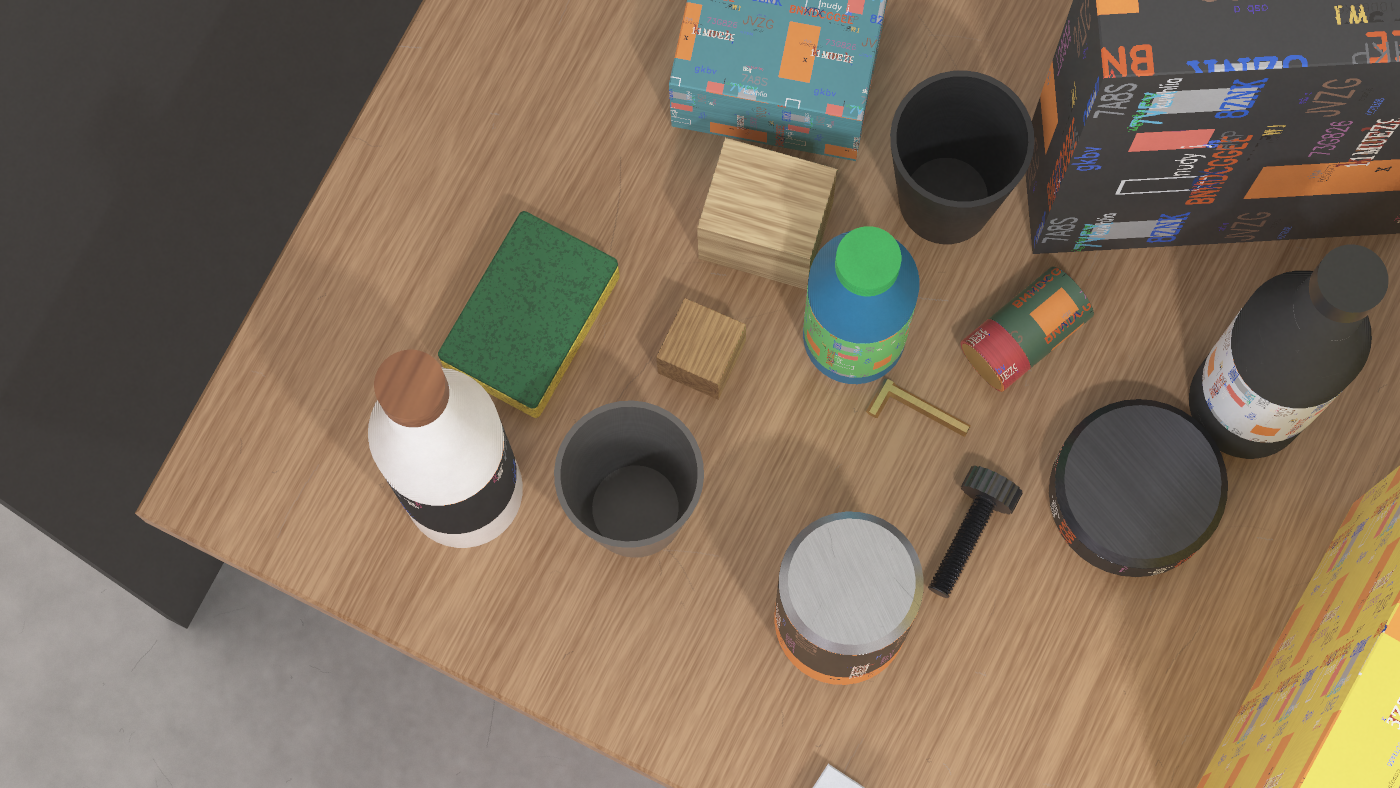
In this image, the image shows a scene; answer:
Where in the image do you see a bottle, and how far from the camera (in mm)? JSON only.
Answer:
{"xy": [443, 450], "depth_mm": 1161}

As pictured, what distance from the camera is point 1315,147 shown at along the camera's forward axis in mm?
1207

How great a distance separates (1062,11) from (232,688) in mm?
1116

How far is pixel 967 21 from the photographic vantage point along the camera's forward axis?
4.545 ft

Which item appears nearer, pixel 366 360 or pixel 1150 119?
pixel 1150 119

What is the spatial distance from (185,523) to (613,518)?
0.709 feet

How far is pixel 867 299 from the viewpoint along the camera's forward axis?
4.019ft

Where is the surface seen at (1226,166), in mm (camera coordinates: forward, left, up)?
(1227, -245, 106)

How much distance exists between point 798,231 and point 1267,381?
0.245m

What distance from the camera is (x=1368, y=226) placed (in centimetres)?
134.0

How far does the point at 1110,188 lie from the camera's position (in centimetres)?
125.1

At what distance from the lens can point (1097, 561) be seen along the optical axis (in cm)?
130.1

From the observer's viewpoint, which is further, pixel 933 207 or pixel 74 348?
pixel 74 348

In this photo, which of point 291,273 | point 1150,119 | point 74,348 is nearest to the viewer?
point 1150,119

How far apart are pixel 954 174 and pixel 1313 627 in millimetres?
309

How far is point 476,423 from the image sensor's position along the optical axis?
1174mm

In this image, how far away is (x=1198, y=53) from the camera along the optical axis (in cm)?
110.0

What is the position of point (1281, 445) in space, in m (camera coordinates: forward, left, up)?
(1.309, -0.289, -0.026)
